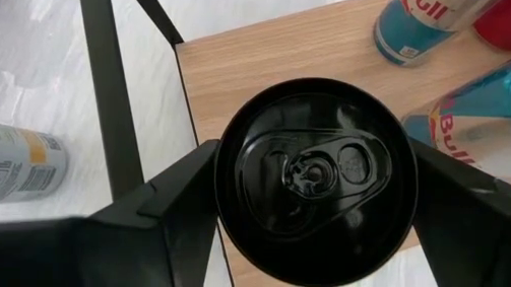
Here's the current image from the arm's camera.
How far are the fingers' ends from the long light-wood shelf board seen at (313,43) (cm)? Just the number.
17
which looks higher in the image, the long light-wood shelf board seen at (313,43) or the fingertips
the long light-wood shelf board seen at (313,43)
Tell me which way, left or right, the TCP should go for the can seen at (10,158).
left
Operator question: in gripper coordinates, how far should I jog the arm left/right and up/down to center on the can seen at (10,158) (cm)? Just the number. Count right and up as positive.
(-18, -5)
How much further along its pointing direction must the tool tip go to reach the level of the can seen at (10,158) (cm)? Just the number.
9
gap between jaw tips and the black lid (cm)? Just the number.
2
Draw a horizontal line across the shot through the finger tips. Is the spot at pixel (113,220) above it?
no
